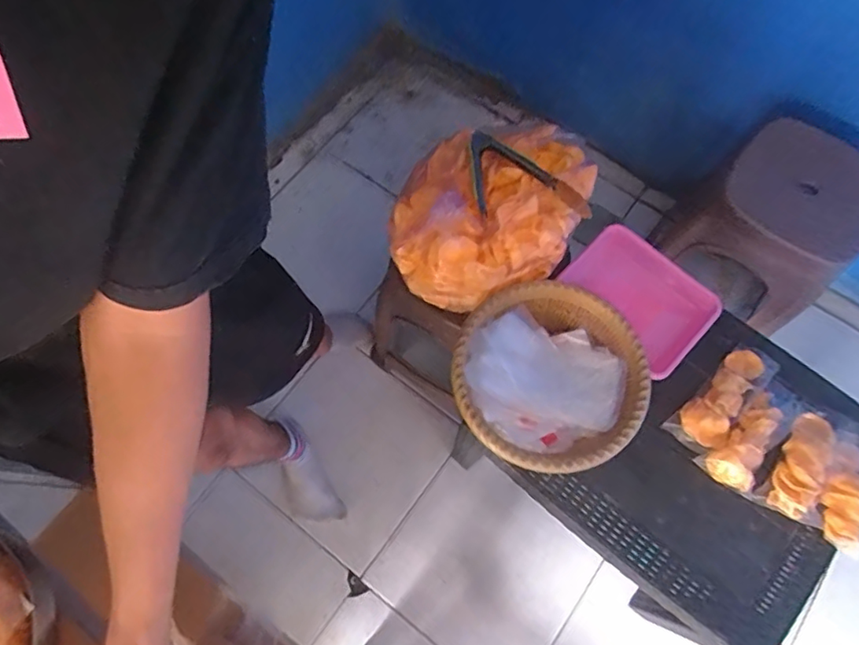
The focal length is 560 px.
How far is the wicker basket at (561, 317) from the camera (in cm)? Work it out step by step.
Opposite edges: (450, 377), (650, 377)
True span ≈ 29.7 cm
Apparent span = 650 − 450 = 200 px
Distance from the camera = focal length × true span ÷ apparent span = 560 × 29.7 ÷ 200 = 83.2 cm
